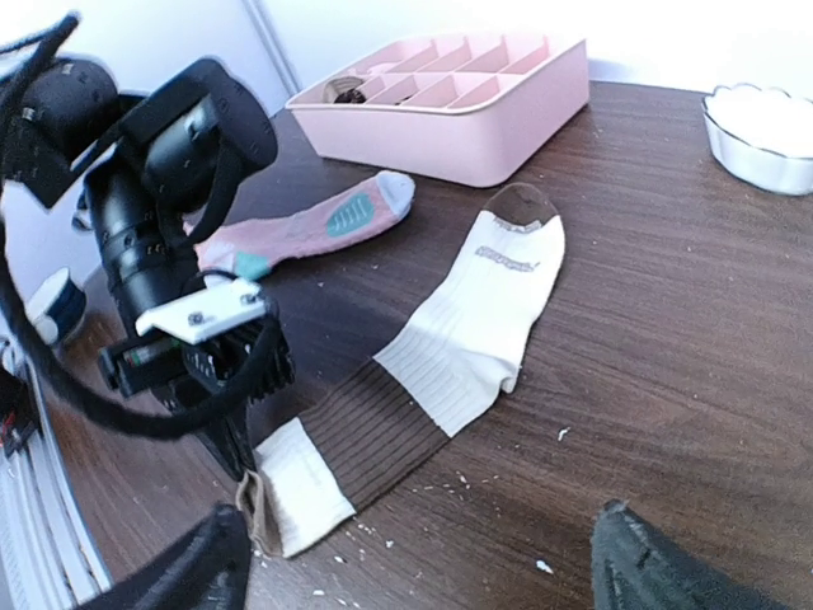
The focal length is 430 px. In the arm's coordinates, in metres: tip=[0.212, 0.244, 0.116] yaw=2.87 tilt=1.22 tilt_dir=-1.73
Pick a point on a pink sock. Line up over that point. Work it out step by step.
Pink sock: at (247, 248)
Spot straight below the gripper: (493, 584)
Offset right in the image ≈ -0.205 m
Offset up in the image ≈ 0.302 m
Image right, in the arm's axes = (cos(yaw), sin(yaw)) = (cos(2.87), sin(2.87)) = (-0.963, 0.268)
Image up, in the arm's axes = (-sin(yaw), cos(yaw)) = (-0.268, -0.963)
Move = offset right · image right + offset up · image up = -0.205 · (-0.963, 0.268) + 0.302 · (-0.268, -0.963) = (0.116, -0.346) m
New position = tip + move = (0.212, 0.244) + (0.116, -0.346) = (0.328, -0.102) m
Distance to move = √(0.116² + (-0.346)²) = 0.365 m
Lined up already (within 0.02 m)? 0.365 ≥ 0.02, so no
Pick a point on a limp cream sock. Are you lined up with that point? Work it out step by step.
Limp cream sock: at (337, 456)
Spot straight below the gripper: (493, 584)
Offset right in the image ≈ -0.083 m
Offset up in the image ≈ 0.078 m
Image right, in the arm's axes = (cos(yaw), sin(yaw)) = (cos(2.87), sin(2.87)) = (-0.963, 0.268)
Image up, in the arm's axes = (-sin(yaw), cos(yaw)) = (-0.268, -0.963)
Move = offset right · image right + offset up · image up = -0.083 · (-0.963, 0.268) + 0.078 · (-0.268, -0.963) = (0.059, -0.097) m
New position = tip + move = (0.212, 0.244) + (0.059, -0.097) = (0.271, 0.147) m
Distance to move = √(0.059² + (-0.097)²) = 0.114 m
Lined up (within 0.02 m)? 0.114 ≥ 0.02, so no
